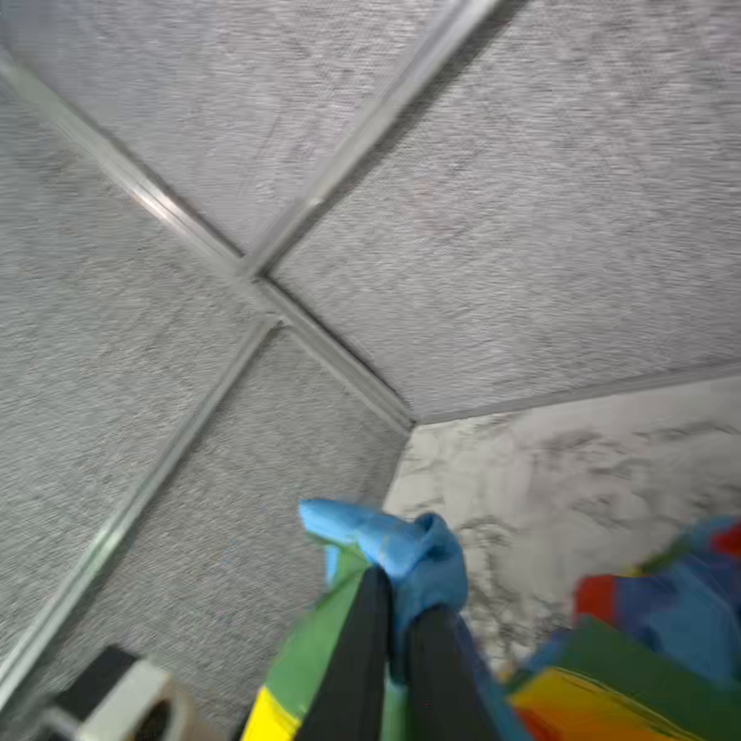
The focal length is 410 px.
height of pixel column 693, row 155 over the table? 230 millimeters.
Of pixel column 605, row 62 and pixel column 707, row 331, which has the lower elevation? Pixel column 707, row 331.
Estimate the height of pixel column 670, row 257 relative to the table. 137 millimeters.
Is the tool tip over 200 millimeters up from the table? Yep.
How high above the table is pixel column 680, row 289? 93 millimeters.
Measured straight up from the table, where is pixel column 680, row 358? 0 millimeters.
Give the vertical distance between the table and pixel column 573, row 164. 284 millimeters.
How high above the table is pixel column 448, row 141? 387 millimeters.
